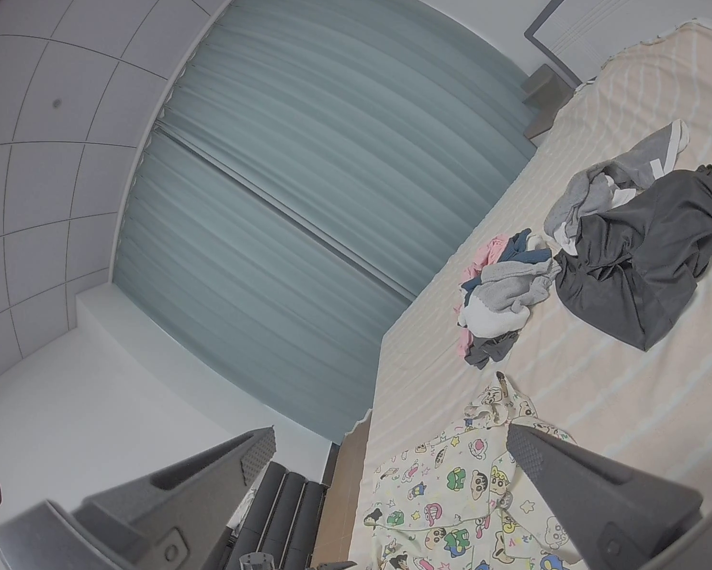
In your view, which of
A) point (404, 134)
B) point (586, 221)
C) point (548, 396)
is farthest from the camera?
point (404, 134)

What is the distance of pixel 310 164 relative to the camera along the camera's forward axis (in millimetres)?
1534

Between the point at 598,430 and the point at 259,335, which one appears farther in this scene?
the point at 259,335

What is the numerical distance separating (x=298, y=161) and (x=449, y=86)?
3.545 feet

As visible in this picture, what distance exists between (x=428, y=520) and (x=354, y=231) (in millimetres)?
1503

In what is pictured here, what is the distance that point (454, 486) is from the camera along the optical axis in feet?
1.183

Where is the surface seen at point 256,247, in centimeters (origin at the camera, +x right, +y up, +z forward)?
(-71.8, 27.6, 174.6)

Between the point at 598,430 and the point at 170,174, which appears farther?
the point at 170,174

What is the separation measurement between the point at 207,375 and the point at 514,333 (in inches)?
95.34

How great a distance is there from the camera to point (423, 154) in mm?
1418

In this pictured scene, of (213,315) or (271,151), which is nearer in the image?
(271,151)

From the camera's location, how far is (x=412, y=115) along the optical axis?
4.469 feet

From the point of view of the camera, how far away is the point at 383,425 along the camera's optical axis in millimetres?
804

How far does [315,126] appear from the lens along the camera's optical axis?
4.805ft

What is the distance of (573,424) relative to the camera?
0.248 metres

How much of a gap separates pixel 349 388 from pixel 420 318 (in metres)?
1.156

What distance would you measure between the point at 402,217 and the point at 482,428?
1.348 m

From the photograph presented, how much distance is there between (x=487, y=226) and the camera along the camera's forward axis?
108.9 cm

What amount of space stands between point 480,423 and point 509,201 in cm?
102.0

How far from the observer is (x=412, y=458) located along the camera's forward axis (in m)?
0.527

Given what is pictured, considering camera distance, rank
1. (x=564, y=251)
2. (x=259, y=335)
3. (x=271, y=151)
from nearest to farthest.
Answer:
(x=564, y=251), (x=271, y=151), (x=259, y=335)

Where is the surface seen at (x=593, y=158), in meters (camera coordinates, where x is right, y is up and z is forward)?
(0.731, 0.424, 0.529)

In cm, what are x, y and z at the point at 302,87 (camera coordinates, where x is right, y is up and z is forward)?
(-37.6, 129.2, 140.1)
